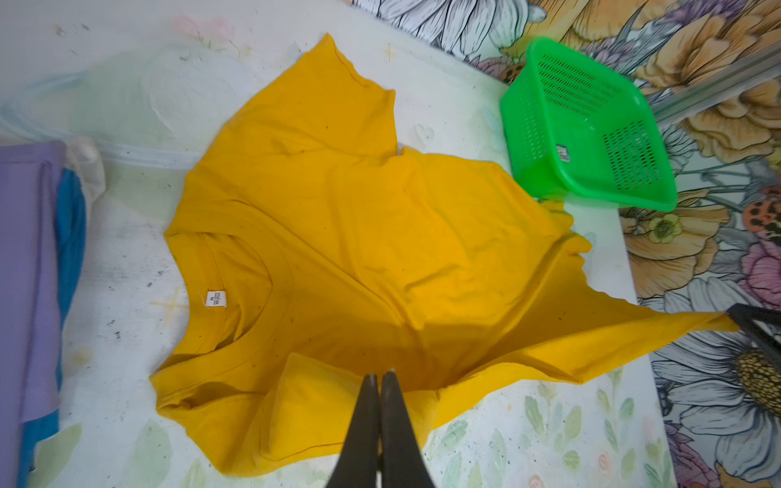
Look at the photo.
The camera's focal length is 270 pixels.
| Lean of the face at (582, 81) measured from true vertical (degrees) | 12 deg |
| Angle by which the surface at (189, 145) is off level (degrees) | 0 deg |
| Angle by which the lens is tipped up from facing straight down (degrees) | 30 deg |
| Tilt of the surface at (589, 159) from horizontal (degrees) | 2 deg |
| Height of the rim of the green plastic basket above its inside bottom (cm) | 9.2 cm |
